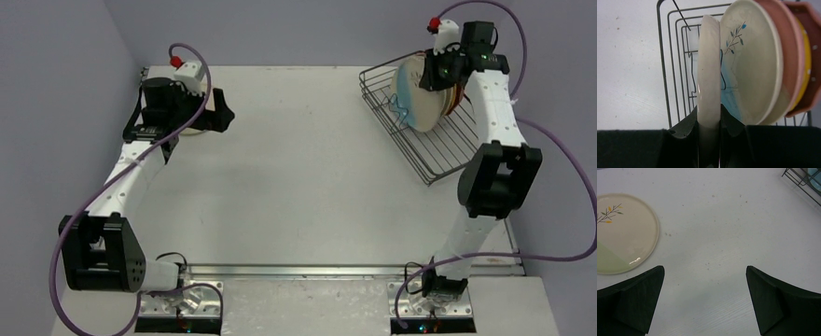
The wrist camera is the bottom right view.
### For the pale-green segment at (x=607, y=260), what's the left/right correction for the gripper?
It comes to 23.7 cm left.

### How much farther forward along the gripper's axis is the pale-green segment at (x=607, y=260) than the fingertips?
10.7 cm more.

